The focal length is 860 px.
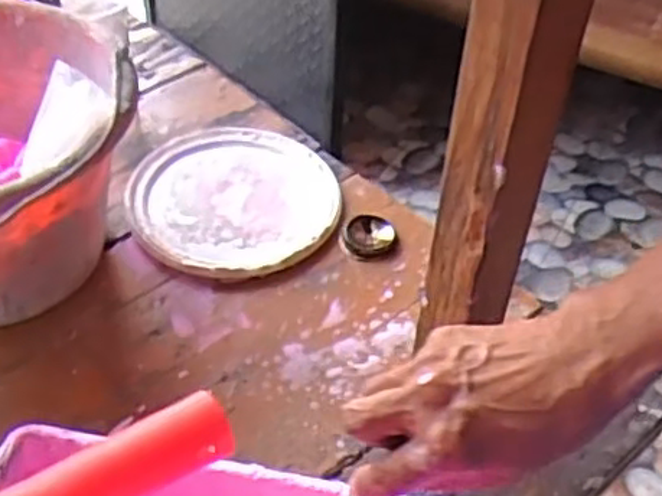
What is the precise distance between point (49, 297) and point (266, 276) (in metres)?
0.167

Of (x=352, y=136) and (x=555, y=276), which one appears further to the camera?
(x=352, y=136)

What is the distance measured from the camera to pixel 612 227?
1911mm

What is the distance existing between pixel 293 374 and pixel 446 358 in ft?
0.883

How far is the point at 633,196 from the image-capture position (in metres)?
1.978

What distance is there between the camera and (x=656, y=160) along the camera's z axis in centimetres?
207.3

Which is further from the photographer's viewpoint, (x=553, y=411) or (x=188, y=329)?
(x=188, y=329)

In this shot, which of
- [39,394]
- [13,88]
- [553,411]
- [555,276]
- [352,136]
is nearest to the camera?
[553,411]

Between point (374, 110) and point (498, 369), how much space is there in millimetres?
1885

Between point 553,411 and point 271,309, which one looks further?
point 271,309

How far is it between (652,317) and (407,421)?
0.377ft

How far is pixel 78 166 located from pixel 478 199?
0.828ft

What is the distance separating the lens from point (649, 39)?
5.810 ft

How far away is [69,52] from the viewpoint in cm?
70.4

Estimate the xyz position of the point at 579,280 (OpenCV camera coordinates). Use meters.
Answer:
(0.514, 0.067, 1.792)

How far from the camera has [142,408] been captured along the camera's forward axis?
2.014 feet

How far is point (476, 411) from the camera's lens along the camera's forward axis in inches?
14.45

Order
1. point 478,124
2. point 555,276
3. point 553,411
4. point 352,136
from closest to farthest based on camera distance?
point 553,411 → point 478,124 → point 555,276 → point 352,136

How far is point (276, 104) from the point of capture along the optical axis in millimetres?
2093

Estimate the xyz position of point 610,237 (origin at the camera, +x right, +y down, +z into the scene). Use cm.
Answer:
(61.1, -2.4, 189.1)

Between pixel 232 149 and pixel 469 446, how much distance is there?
49.9 cm

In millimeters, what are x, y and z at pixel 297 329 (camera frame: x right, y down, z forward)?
(-26, 63, 662)

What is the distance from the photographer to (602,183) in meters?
2.011
